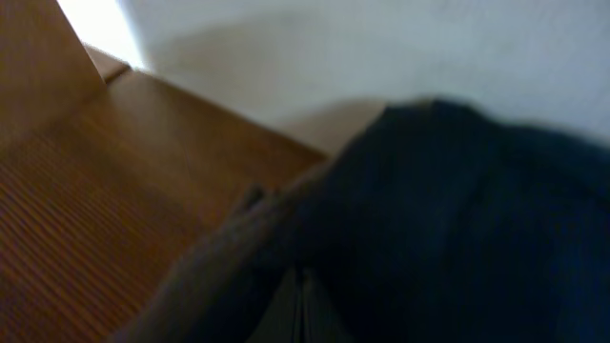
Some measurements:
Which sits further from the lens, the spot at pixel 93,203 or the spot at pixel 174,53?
the spot at pixel 174,53
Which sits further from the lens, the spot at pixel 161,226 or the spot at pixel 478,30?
the spot at pixel 161,226
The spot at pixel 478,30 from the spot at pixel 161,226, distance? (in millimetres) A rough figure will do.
171 millimeters
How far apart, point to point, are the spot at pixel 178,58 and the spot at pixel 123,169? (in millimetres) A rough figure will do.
80 millimeters
